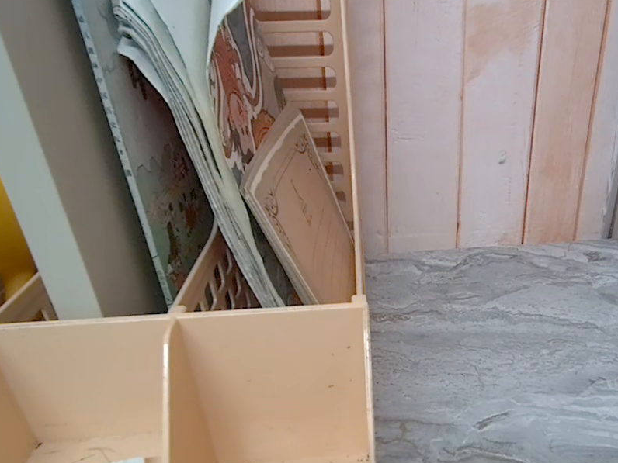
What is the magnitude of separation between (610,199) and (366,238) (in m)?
0.252

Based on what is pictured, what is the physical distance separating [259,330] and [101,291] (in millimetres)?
69

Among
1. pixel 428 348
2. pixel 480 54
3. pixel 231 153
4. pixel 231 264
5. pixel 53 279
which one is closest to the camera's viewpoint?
pixel 53 279

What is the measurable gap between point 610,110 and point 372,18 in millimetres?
231

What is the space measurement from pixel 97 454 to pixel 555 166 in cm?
43.4

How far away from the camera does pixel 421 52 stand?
46.1 cm

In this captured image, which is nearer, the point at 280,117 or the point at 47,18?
the point at 47,18

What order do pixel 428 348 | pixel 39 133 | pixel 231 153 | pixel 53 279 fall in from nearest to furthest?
pixel 39 133
pixel 53 279
pixel 231 153
pixel 428 348

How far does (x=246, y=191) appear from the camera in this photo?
0.268 metres

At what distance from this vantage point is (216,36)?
10.58 inches

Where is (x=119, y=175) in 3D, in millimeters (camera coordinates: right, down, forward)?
(-81, -21, 267)

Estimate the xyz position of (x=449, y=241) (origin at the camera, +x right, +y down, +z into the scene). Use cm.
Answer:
(14.6, 1.0, 52.2)

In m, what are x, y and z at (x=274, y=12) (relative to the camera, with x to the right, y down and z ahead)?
(-0.019, -0.148, 0.427)

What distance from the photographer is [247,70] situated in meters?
0.324

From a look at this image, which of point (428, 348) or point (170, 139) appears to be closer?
point (170, 139)

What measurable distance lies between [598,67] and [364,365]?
1.207 feet

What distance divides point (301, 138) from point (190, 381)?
8.02 inches

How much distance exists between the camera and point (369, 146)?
0.495 m

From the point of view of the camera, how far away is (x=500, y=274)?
45.4cm

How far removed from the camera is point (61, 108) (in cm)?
23.4

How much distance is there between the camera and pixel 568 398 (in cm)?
30.1

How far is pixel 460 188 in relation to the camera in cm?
50.0

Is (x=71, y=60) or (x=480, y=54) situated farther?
(x=480, y=54)
